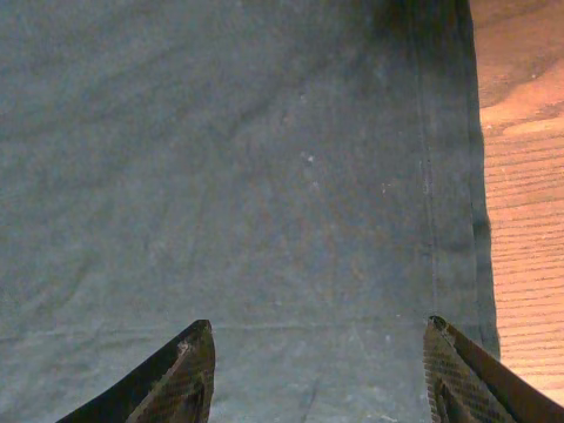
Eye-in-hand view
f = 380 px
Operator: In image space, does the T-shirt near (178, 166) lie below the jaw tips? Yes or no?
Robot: no
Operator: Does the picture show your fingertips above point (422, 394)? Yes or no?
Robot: yes
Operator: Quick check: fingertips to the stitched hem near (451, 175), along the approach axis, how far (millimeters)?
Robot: 118 millimeters
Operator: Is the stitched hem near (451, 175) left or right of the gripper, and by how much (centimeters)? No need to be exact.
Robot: right: 7 centimeters
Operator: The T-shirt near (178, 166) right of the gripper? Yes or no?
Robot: no
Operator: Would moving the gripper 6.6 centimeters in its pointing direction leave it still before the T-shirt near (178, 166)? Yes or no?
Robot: yes
